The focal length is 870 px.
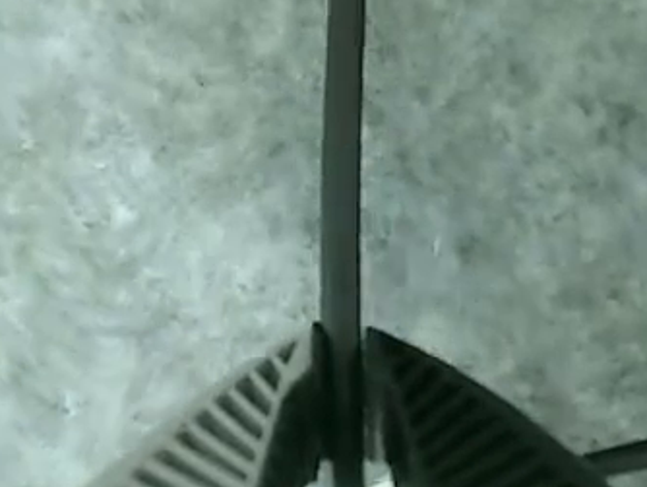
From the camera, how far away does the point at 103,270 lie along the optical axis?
153 millimetres

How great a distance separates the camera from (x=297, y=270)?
147 millimetres

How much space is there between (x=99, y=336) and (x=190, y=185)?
0.032m

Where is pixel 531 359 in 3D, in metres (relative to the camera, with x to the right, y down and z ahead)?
(0.034, 0.019, 0.143)

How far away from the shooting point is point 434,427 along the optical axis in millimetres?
104

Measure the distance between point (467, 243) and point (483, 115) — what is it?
21 millimetres

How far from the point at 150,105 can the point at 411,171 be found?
4.4cm

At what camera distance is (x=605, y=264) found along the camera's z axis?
0.137m

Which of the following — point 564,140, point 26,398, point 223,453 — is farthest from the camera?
point 26,398

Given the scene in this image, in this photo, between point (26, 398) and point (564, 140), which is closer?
point (564, 140)

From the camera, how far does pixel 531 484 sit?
93 mm

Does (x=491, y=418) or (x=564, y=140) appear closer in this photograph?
(x=491, y=418)

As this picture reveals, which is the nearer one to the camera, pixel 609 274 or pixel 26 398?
pixel 609 274

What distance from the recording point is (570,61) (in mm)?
130

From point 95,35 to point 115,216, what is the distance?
2.9 cm

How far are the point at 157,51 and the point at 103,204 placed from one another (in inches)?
1.08

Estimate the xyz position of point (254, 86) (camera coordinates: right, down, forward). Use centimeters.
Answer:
(-1.1, -2.5, 14.1)

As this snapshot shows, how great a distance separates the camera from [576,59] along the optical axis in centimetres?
13.0

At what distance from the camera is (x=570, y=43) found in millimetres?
130

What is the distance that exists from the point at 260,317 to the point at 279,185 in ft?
0.075

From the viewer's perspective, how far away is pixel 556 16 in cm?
12.9

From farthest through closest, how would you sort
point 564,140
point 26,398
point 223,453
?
point 26,398 > point 564,140 > point 223,453

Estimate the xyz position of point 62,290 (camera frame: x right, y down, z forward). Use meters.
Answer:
(-0.044, 0.008, 0.155)
